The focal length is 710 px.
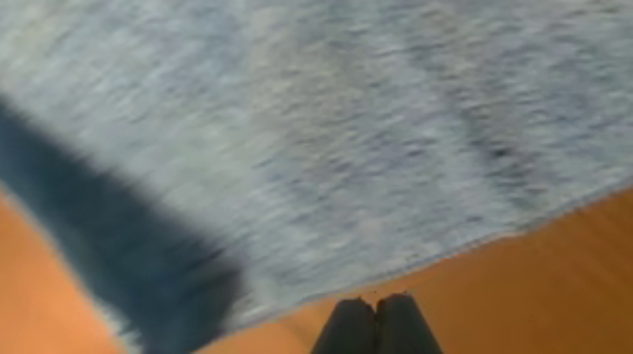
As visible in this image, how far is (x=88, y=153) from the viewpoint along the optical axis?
22.1 centimetres

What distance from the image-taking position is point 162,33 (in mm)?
184

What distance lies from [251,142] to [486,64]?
6.8cm

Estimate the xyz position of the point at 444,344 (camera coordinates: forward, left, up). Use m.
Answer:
(0.191, -0.034, -0.044)

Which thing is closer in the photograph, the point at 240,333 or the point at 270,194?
the point at 270,194

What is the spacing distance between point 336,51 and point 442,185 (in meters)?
0.040

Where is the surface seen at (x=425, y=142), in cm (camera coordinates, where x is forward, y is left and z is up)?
(16.3, -2.5, 0.8)

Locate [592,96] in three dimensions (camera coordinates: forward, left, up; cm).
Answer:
(13.8, -5.6, 1.6)

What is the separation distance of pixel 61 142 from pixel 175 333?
0.223 ft

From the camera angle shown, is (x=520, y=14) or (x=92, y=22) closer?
(x=520, y=14)

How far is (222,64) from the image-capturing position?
0.586ft

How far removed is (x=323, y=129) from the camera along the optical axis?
0.173 meters

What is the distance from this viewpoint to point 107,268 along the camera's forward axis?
221 millimetres

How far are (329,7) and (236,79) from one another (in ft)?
0.114

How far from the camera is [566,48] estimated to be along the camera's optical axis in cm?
13.6

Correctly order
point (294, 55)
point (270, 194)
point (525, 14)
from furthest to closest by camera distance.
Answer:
1. point (270, 194)
2. point (294, 55)
3. point (525, 14)

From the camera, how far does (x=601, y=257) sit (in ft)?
0.512

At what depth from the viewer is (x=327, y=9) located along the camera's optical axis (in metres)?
0.157

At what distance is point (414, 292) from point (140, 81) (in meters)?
0.093

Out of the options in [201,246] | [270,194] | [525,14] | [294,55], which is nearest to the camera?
[525,14]

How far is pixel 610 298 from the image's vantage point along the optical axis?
16.0cm

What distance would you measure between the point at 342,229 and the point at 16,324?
17.4cm

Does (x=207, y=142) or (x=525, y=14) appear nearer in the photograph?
(x=525, y=14)
